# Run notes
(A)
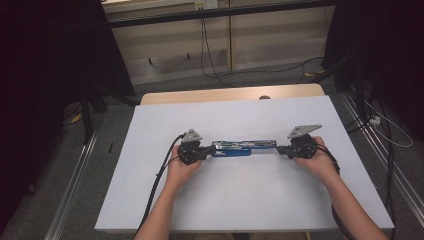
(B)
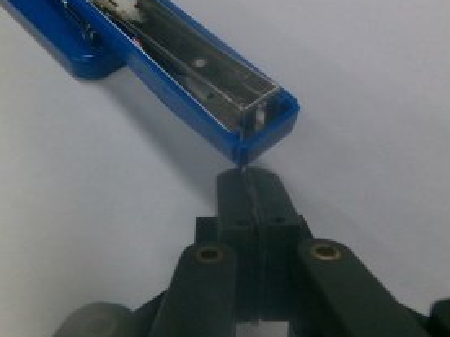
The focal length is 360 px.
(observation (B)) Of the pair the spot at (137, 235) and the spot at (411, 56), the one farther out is the spot at (411, 56).
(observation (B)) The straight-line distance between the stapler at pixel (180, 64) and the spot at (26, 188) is 71 mm.
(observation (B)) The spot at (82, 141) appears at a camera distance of 135 mm.
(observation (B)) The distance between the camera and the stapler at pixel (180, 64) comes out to 109 mm.
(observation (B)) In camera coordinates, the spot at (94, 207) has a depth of 121 mm.
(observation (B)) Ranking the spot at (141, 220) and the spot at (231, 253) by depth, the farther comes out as the spot at (141, 220).
